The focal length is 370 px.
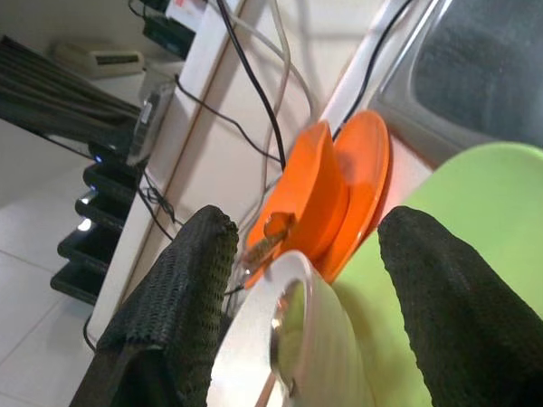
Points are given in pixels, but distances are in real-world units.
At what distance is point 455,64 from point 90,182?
0.604m

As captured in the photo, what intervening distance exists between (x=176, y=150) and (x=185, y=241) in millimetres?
501

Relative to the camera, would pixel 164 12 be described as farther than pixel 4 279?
No

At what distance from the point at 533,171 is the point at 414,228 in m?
0.082

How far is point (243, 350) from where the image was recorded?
288 mm

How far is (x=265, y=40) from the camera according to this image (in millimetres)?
469

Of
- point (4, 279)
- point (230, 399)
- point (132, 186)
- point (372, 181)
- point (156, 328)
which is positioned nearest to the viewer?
point (156, 328)

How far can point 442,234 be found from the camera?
83 mm

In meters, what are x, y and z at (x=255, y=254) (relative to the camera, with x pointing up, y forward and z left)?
(-0.040, 0.285, 0.013)

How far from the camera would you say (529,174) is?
138 millimetres

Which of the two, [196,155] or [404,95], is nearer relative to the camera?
[404,95]

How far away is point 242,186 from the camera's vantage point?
593 mm

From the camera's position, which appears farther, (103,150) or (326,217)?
(103,150)

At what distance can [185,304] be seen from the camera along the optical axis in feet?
0.218

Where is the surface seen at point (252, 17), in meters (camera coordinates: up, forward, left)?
(0.256, 0.496, 0.026)

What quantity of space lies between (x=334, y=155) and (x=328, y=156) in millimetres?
19

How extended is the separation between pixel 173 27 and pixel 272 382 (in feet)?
1.667

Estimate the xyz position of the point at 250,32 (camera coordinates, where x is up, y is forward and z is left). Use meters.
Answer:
(0.220, 0.463, 0.027)

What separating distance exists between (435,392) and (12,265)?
1005 mm

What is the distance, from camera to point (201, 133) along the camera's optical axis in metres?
0.565

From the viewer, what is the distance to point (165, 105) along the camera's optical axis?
503 mm

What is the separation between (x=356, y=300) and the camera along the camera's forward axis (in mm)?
260

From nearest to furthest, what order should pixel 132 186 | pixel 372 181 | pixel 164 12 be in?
pixel 372 181, pixel 164 12, pixel 132 186
